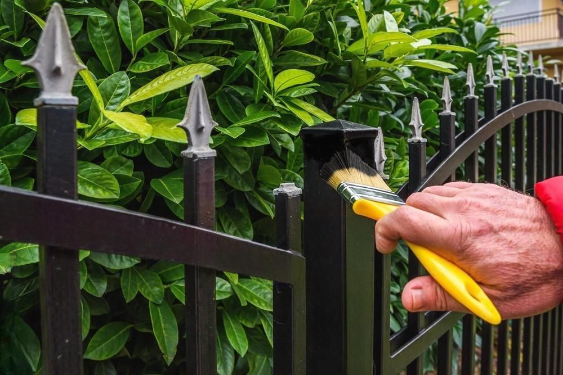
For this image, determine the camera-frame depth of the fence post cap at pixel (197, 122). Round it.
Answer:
1.1 m
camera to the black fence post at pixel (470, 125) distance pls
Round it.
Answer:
1.7 m
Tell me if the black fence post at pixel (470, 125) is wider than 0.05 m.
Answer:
no
